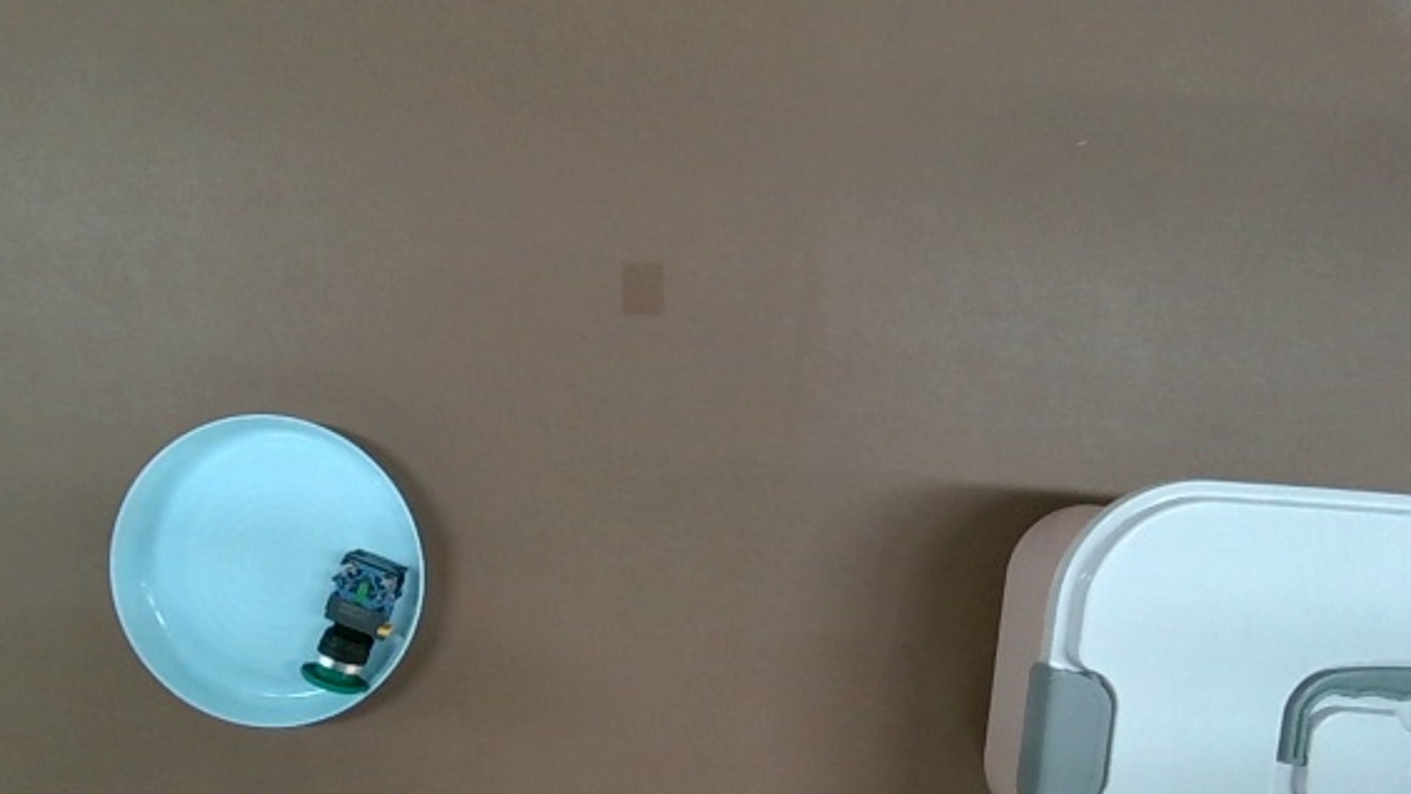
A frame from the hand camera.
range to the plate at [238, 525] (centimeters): 57.8
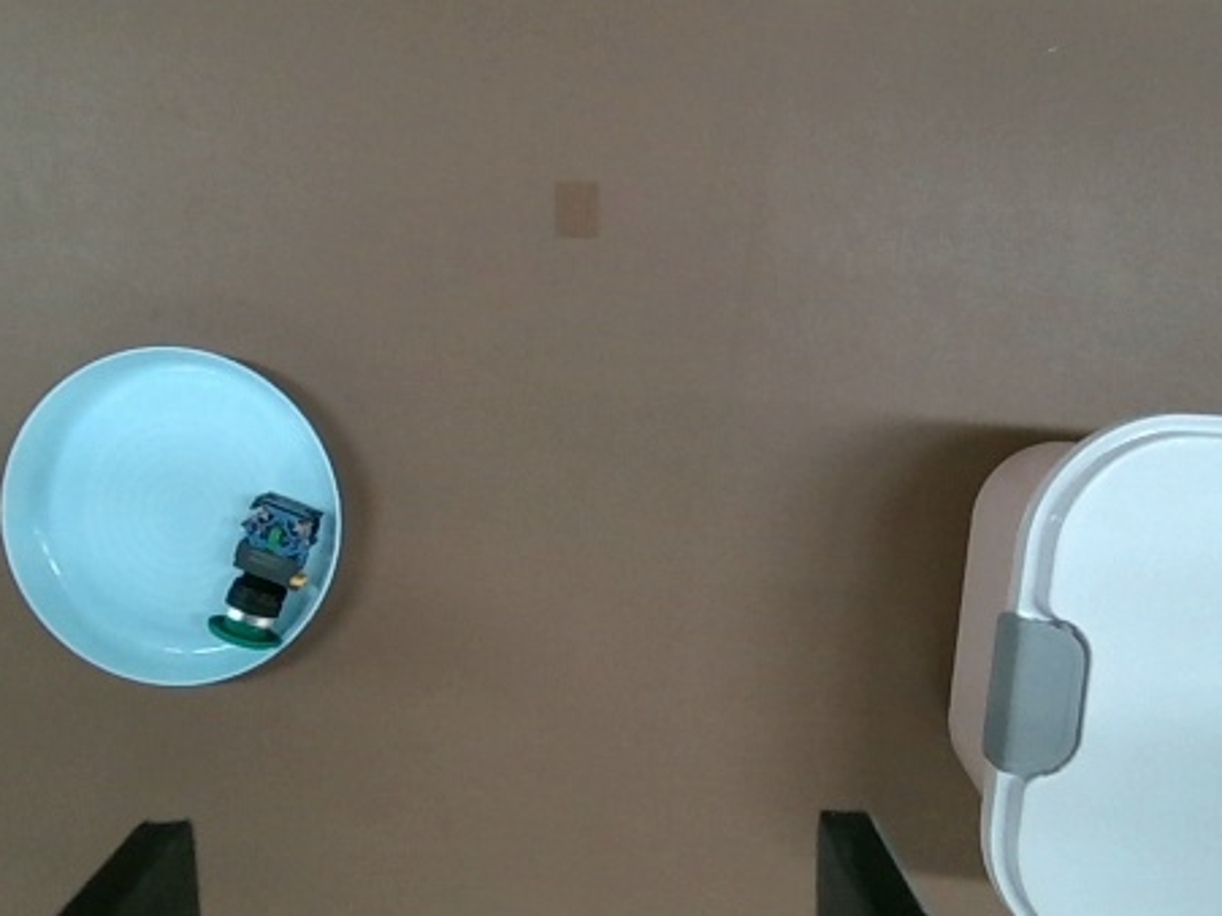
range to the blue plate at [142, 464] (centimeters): 57.9
